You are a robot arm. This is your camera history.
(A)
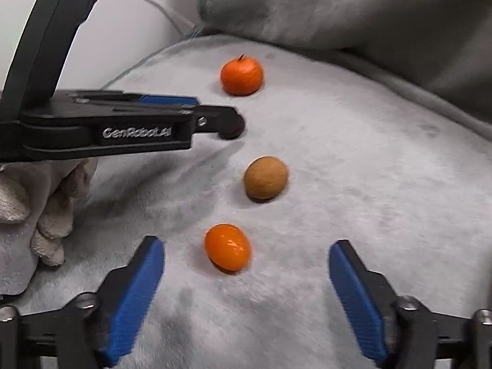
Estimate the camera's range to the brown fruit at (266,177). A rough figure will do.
About 182 mm
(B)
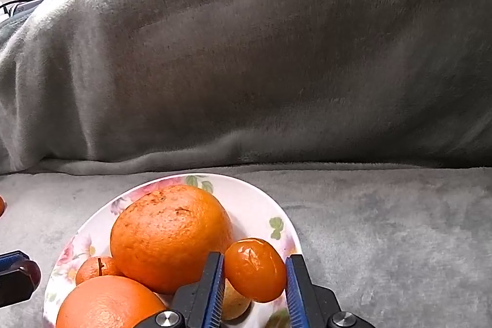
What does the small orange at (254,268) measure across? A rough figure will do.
About 28 mm
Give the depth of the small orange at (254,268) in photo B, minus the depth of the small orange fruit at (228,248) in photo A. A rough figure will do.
-42 mm
